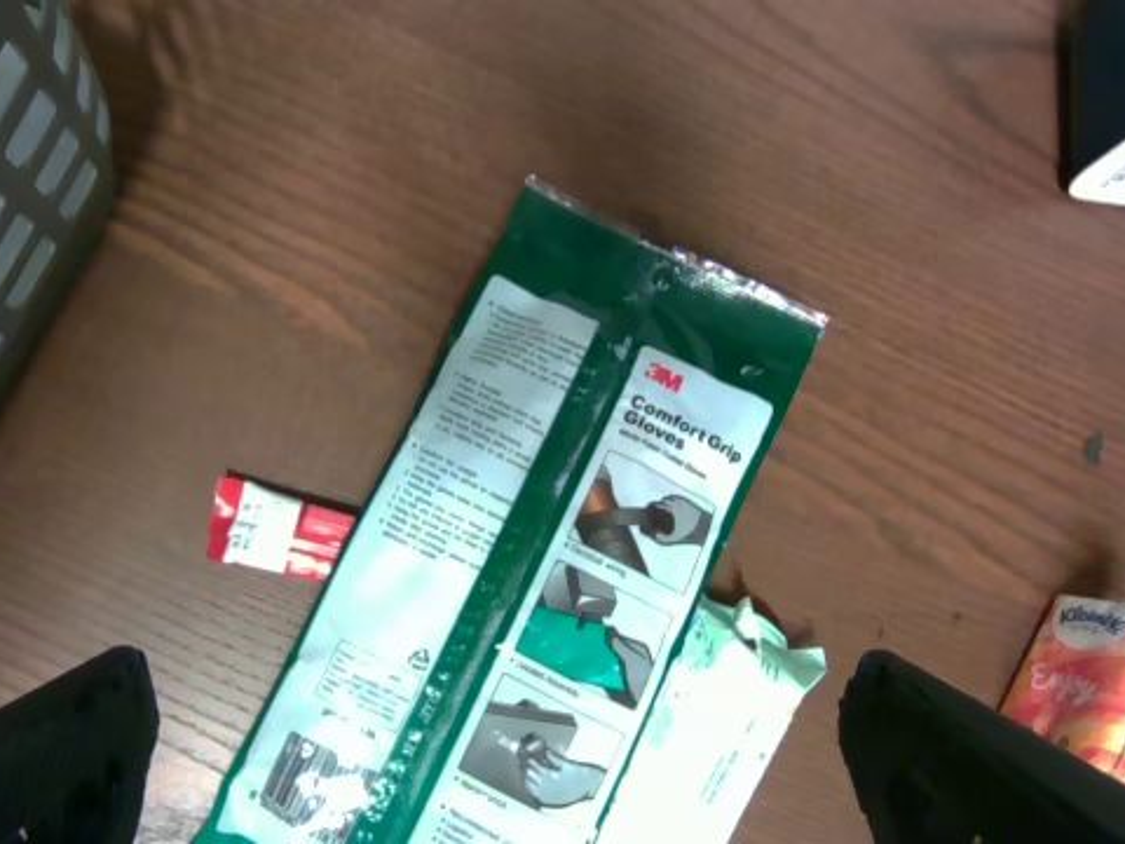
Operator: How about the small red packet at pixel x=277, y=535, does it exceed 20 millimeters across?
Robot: Yes
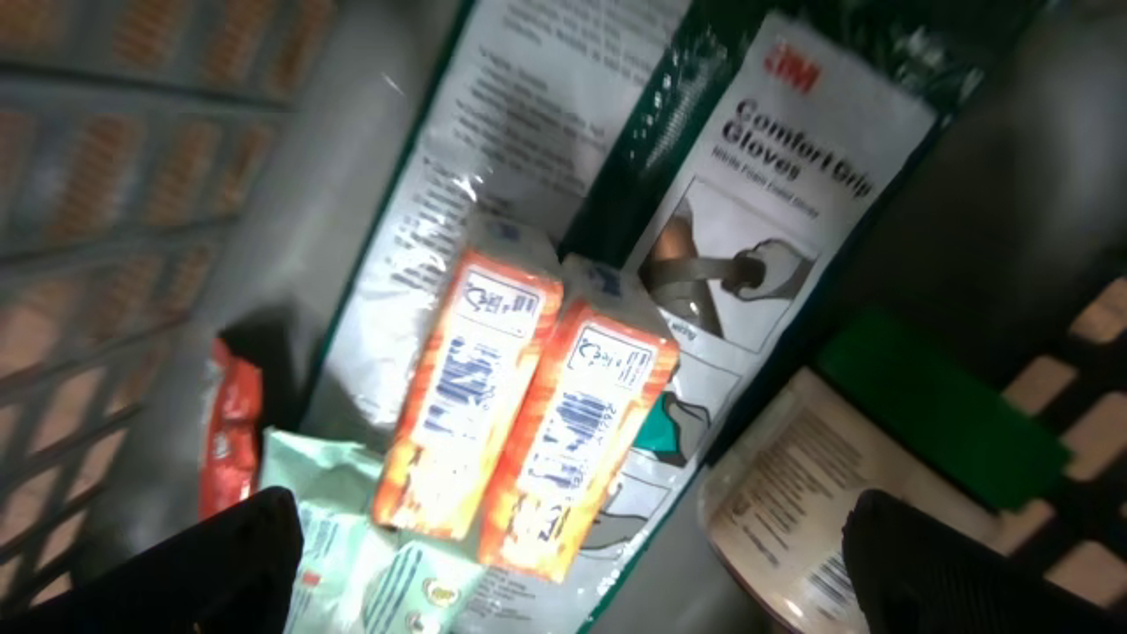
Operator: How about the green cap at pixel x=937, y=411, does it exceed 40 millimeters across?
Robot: No
